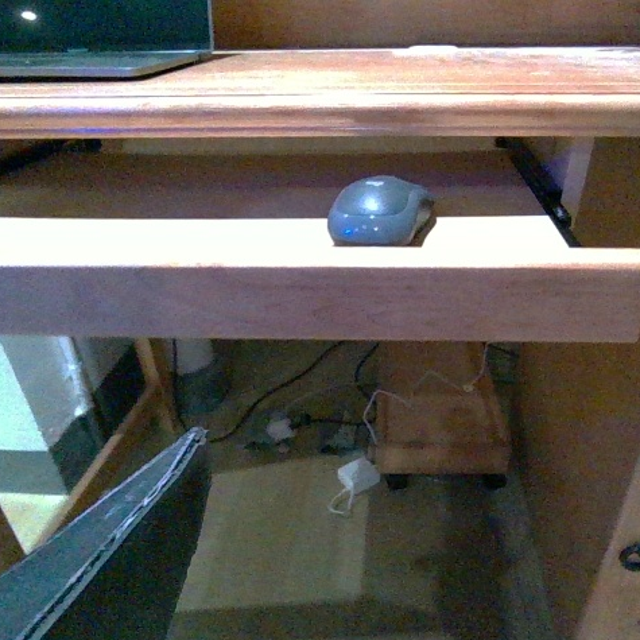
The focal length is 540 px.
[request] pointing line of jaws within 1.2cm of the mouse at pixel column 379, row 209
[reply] No.
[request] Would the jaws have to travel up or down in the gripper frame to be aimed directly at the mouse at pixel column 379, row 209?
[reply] Down.
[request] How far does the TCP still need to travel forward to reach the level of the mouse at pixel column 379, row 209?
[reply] 22.4cm.
